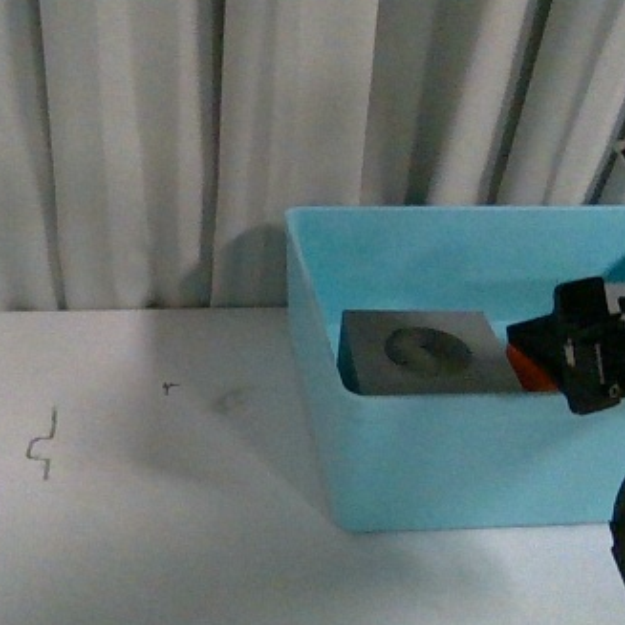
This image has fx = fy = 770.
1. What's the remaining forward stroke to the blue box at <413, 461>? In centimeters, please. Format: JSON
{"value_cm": 23}
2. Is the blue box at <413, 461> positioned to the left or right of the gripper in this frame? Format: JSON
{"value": "right"}
